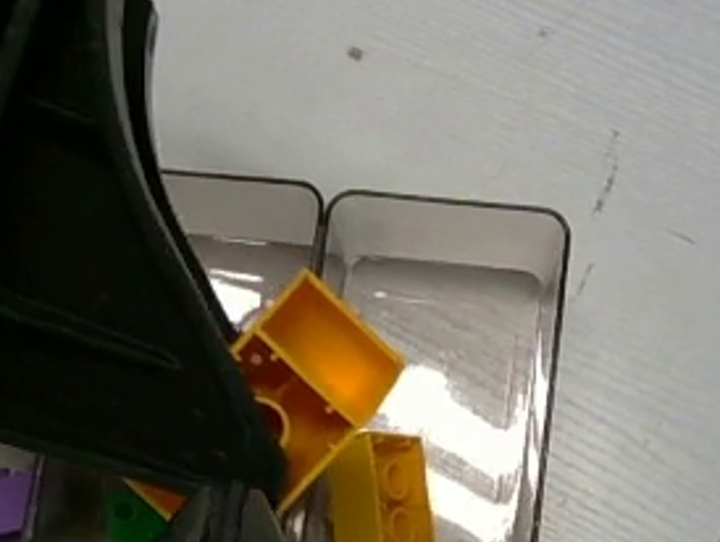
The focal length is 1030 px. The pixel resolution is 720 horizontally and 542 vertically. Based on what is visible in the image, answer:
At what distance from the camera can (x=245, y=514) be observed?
0.13m

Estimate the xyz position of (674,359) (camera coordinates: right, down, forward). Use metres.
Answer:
(0.112, 0.032, 0.377)

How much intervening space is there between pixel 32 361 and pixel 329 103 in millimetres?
239

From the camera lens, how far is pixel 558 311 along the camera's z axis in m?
0.38

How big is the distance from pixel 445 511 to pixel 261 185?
0.432 feet

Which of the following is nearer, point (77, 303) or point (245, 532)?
point (245, 532)

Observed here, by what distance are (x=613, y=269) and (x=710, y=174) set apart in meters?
0.05

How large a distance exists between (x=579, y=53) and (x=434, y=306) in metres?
0.11

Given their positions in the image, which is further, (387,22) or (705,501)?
(387,22)

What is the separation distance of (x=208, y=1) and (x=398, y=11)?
78 millimetres

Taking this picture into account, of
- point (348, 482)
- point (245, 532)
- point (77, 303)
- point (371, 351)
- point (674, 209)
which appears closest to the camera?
point (245, 532)

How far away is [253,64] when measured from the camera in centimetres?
42.5

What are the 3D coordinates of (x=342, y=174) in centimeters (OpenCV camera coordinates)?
(-0.7, -3.6, 40.7)

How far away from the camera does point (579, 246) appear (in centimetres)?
39.3

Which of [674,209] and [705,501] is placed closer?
[705,501]

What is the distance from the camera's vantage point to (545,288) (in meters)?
0.39

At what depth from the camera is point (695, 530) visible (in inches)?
14.10

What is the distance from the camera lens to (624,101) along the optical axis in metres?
0.41

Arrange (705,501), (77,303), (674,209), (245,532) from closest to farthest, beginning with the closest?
(245,532) → (77,303) → (705,501) → (674,209)

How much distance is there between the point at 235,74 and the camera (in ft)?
1.39

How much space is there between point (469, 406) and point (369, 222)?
0.08m

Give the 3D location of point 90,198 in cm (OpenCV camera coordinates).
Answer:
(-5.2, -1.4, 19.9)

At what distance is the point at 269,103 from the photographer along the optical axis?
419mm
